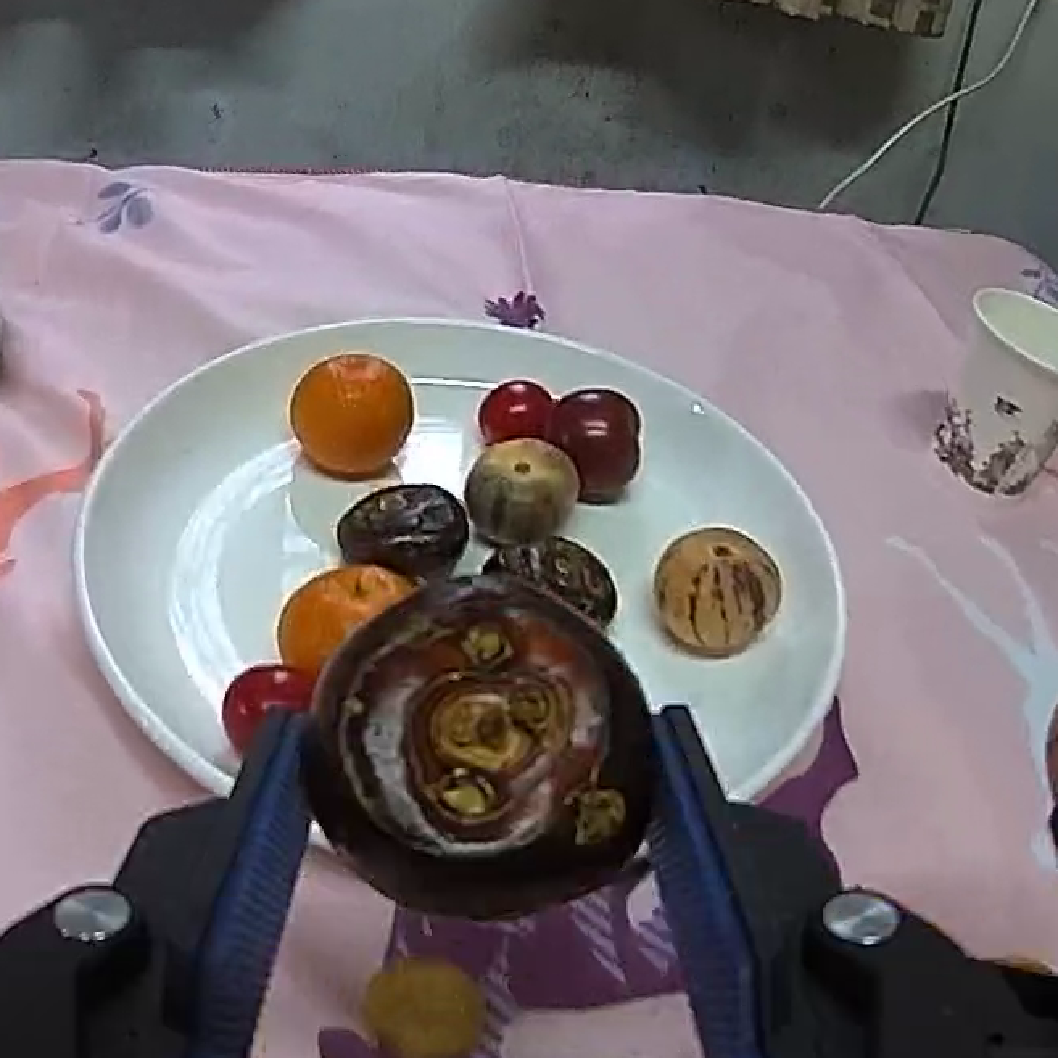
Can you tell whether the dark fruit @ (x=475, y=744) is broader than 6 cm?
no
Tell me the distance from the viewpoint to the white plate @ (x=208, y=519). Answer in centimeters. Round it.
~34 cm
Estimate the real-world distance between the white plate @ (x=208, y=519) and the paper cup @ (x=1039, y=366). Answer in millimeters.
~335 mm
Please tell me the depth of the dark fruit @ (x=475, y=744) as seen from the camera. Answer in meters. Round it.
~0.10 m
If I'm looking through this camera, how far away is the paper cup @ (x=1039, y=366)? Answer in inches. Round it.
~14 in
